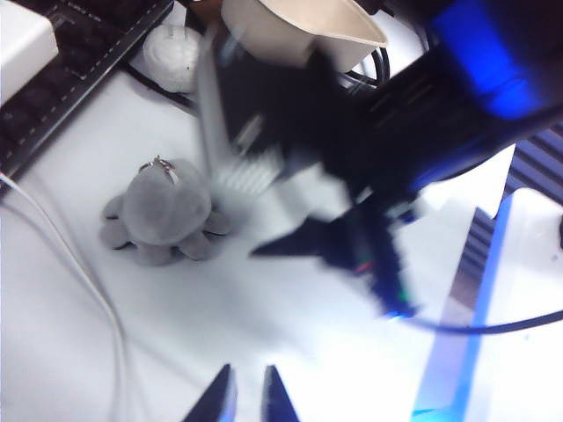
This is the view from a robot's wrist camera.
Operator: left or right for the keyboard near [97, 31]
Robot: left
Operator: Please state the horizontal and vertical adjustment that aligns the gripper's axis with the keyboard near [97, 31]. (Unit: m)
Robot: 0.152 left; 0.049 up
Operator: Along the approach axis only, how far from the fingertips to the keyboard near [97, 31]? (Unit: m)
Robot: 0.297
